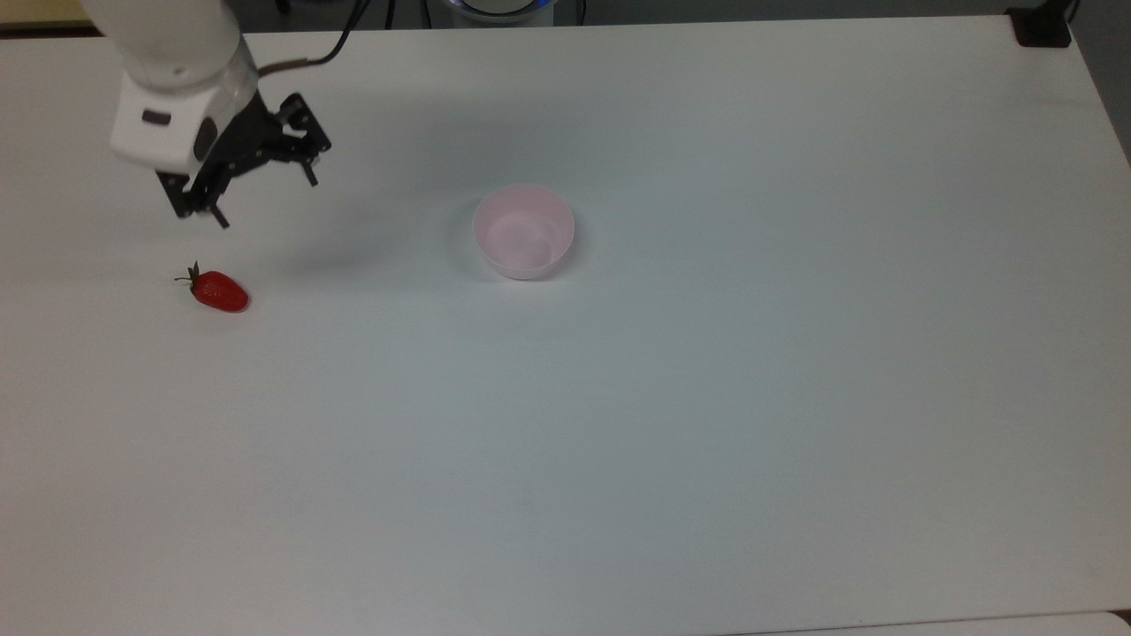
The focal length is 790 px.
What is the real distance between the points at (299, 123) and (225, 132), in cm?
8.7
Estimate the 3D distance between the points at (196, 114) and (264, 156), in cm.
12.9
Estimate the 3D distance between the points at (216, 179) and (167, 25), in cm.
20.2
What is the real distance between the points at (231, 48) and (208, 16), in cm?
3.9
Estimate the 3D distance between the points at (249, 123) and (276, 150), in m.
0.069
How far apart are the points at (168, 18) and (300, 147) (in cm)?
23.9
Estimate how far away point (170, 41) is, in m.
0.528
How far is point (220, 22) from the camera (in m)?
0.560
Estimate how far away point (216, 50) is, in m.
0.563
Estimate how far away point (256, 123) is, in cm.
65.0
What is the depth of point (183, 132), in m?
0.572
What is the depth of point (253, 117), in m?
0.643
